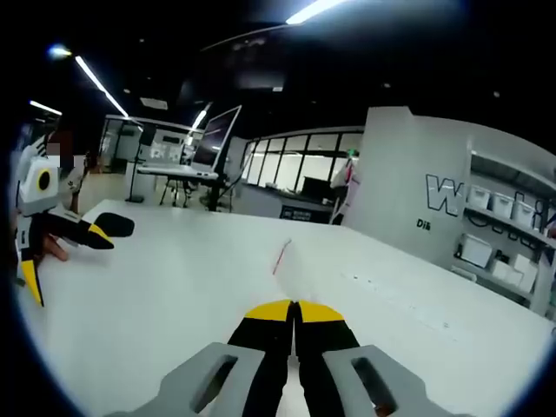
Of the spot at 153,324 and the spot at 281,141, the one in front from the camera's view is the spot at 153,324.
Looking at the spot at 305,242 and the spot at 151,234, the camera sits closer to the spot at 151,234.
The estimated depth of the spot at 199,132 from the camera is 4.79 m.
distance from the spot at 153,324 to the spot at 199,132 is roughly 6.01 m
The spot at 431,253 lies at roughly 1.87 m from the camera.
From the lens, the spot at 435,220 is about 1.87 m away.
